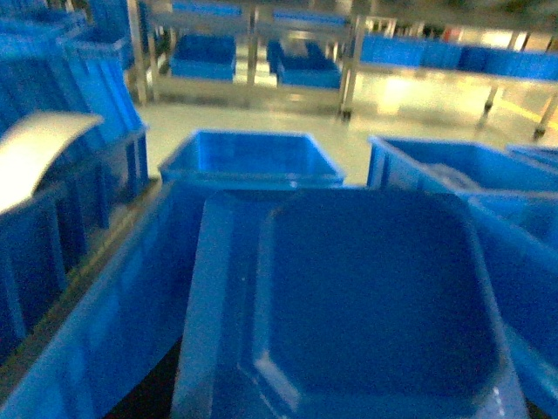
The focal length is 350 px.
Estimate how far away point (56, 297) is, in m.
0.495
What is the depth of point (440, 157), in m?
1.020
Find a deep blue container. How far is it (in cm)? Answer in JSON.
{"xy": [268, 163], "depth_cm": 97.6}
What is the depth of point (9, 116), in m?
0.501
